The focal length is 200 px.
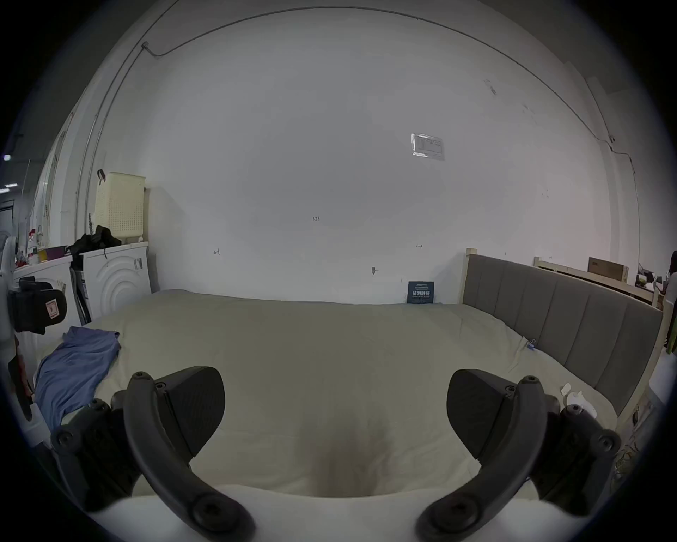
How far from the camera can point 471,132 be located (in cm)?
98.1

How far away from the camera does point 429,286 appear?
1.175m

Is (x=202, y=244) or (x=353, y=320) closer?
(x=353, y=320)

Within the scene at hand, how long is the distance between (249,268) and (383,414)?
106.3 cm

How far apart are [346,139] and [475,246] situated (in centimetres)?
106.5

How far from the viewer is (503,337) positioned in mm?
584

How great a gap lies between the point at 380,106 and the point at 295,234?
3.202 feet

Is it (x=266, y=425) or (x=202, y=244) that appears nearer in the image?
(x=266, y=425)

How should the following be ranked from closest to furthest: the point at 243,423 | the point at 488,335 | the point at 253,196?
the point at 243,423
the point at 488,335
the point at 253,196

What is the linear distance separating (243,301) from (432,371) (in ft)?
3.273

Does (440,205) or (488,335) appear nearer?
(488,335)

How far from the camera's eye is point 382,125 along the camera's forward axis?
0.991 meters

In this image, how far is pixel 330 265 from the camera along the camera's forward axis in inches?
45.13

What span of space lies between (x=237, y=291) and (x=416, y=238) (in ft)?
3.798

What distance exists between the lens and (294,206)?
1.082 meters

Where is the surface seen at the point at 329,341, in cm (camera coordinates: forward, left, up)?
(69.3, 3.4, -25.2)

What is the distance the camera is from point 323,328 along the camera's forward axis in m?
0.793

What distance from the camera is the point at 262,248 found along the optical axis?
1123 mm

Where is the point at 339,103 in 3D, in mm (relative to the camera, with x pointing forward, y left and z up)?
(956, -2, 1042)

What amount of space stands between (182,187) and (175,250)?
0.452 meters

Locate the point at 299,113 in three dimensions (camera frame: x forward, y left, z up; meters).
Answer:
(0.966, 0.240, 0.969)

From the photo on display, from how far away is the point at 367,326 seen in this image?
830mm

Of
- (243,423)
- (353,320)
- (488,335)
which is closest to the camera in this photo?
(243,423)
